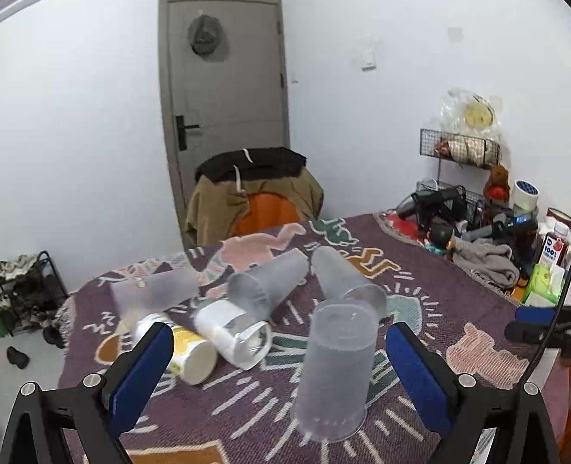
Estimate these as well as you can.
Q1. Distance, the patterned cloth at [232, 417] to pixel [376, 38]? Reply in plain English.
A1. Between the patterned cloth at [232, 417] and pixel [376, 38], the distance is 1.412 m.

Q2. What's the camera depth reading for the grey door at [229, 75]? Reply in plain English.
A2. The camera is separated from the grey door at [229, 75] by 1.548 m.

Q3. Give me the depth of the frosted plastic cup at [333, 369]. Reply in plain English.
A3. Seen from the camera, the frosted plastic cup at [333, 369] lies at a depth of 0.181 m.

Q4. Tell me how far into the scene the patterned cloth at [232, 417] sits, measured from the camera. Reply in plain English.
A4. The patterned cloth at [232, 417] is at a depth of 0.248 m.

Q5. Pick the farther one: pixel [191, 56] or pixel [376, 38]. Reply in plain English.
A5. Of the two, pixel [191, 56] and pixel [376, 38], the farther is pixel [191, 56].

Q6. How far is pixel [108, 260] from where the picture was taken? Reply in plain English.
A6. Along the camera's viewing axis, pixel [108, 260] is 1.581 m out.

